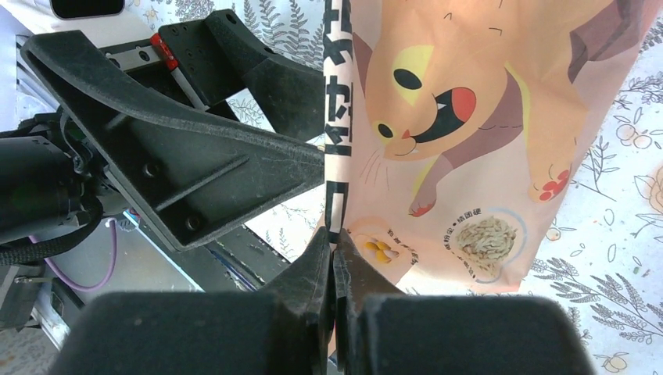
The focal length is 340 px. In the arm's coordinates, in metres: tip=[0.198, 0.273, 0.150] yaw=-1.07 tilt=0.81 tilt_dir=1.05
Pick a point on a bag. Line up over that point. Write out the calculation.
Bag: pixel (475, 82)
Going straight down, the gripper lands at: (418, 182)
Gap right in the picture ≈ 0.037 m
Gap up in the picture ≈ 0.073 m
Picture right, in the arm's axes = (cos(yaw), sin(yaw)) = (cos(-1.07), sin(-1.07)) = (0.480, -0.877)
Picture up, in the arm's axes = (-sin(yaw), cos(yaw)) = (0.877, 0.480)
Move = gap right * picture right + gap up * picture up = 0.037 * (0.480, -0.877) + 0.073 * (0.877, 0.480) = (0.082, 0.003) m
New position = tip + move = (0.198, 0.273) + (0.082, 0.003) = (0.280, 0.276) m
Distance to move = sqrt(0.082^2 + 0.003^2) = 0.082 m
Already lined up (within 0.02 m)? 0.082 >= 0.02, so no
